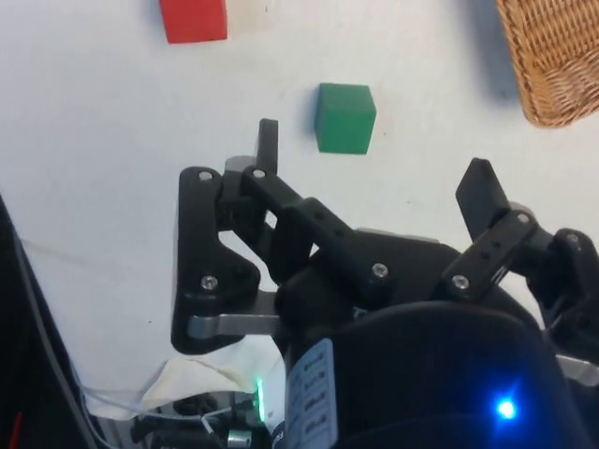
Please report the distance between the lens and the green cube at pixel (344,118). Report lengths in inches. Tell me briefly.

The green cube at pixel (344,118) has a depth from the camera of 21 inches.

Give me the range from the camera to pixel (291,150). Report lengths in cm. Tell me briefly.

In camera coordinates, pixel (291,150) has a depth of 62 centimeters.

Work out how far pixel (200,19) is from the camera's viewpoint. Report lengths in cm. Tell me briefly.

The depth of pixel (200,19) is 46 centimeters.

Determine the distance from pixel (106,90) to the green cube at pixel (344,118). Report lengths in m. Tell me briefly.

From pixel (106,90) to the green cube at pixel (344,118) it is 0.23 meters.

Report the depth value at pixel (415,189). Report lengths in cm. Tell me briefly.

Pixel (415,189) is at a depth of 67 centimeters.

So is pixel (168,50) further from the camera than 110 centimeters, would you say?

no

